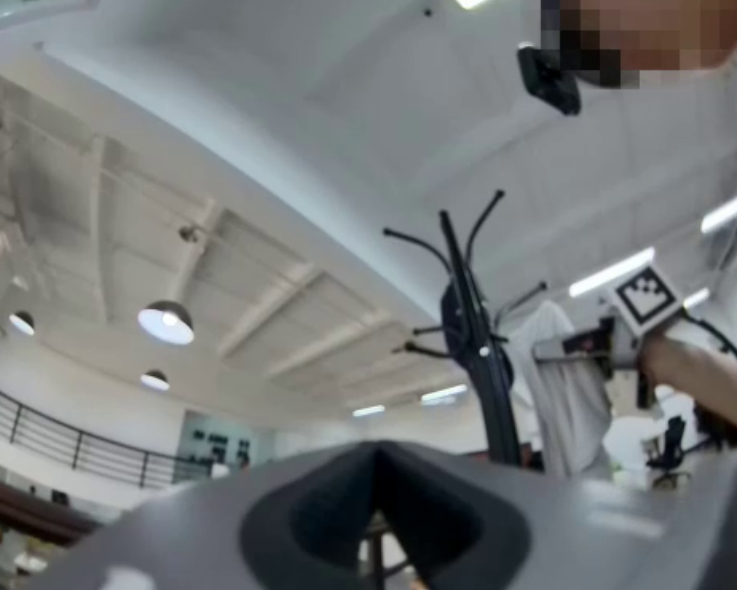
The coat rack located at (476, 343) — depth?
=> Depth: 1.2 ft.
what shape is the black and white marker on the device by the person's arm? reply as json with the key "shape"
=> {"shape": "square"}
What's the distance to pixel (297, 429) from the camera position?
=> Pixel (297, 429) sits about 19.8 ft away.
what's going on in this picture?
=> it's a tilted, upward-looking view of a big white indoor space with ceiling lights, a black coat stand with a pale cloth on it, and a person's arm by a device with a square marker, their face pixelated.
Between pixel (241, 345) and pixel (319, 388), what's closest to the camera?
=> The closer one is pixel (241, 345).
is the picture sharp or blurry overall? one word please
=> blurry
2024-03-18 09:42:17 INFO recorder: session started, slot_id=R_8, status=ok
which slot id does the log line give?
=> the slot id in the log is R_8.
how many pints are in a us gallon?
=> 8 pints
